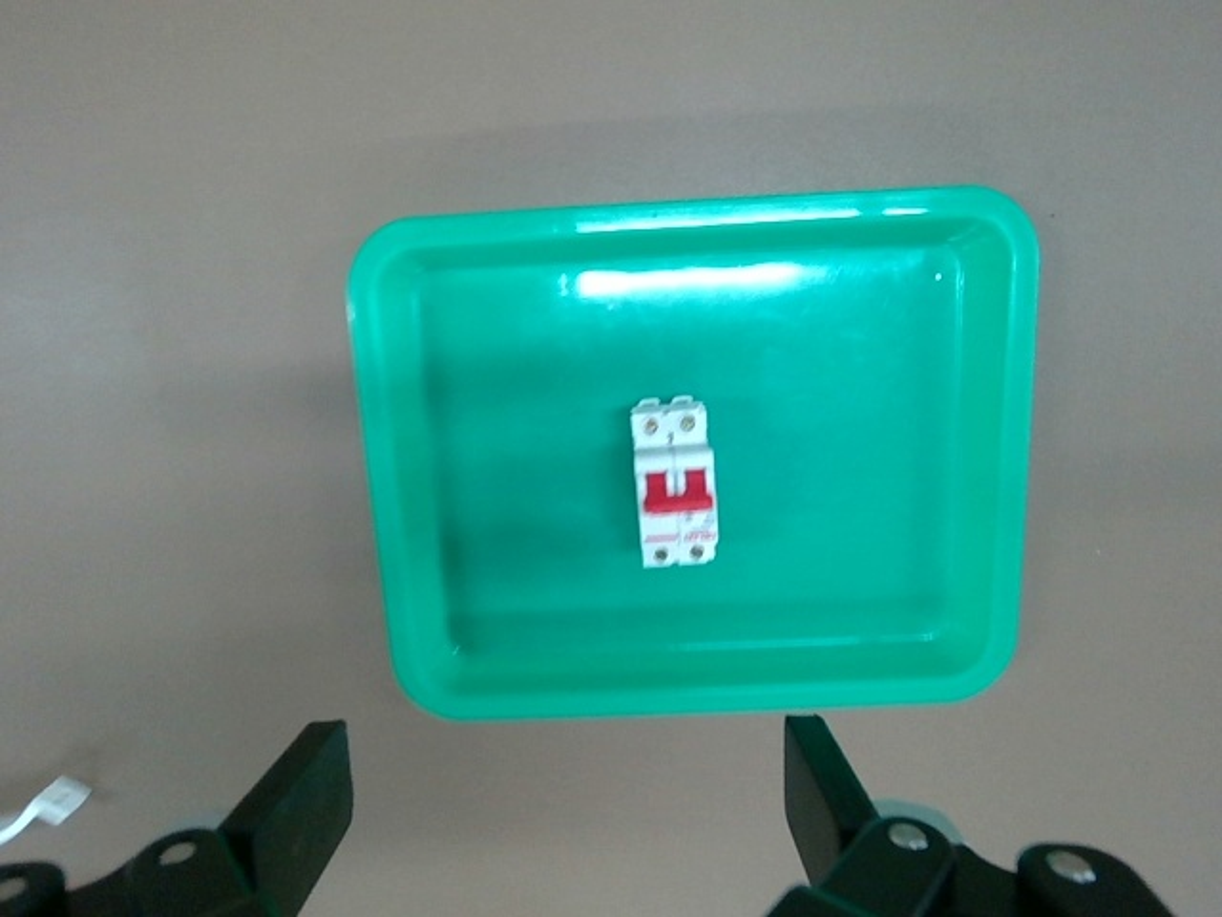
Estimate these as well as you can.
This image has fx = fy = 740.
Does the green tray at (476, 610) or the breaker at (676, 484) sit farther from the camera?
green tray
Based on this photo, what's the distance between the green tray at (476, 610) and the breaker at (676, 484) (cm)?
15.4
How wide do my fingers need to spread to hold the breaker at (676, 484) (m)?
0.035
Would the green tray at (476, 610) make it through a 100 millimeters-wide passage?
Nope
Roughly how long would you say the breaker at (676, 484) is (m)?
0.079
